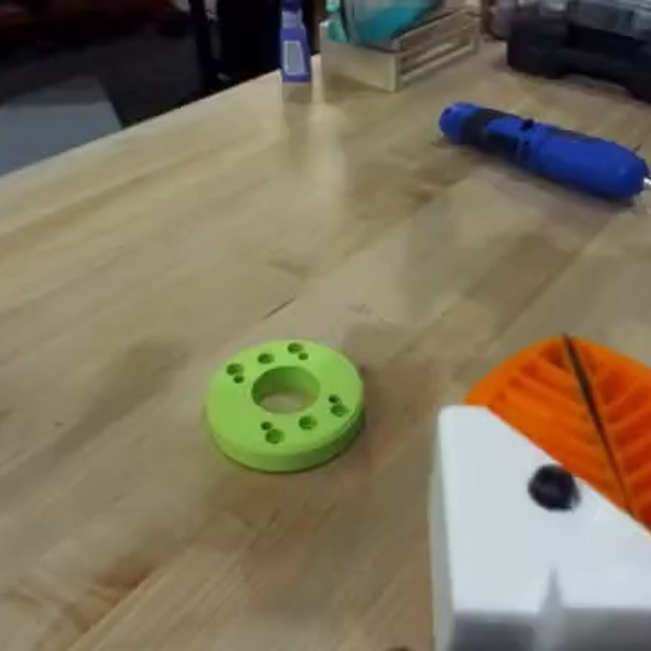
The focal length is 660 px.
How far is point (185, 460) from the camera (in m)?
0.360
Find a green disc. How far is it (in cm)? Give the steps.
Pixel: (286, 391)
Edges: (207, 405), (362, 405)
Span in the image = 362 - 207 = 155 px
Physical span ≈ 8.6 cm
Distance = focal length * physical span / span in the image = 660 * 8.6 / 155 = 36.6 cm
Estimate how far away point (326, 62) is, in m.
0.790
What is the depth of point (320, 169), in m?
0.616
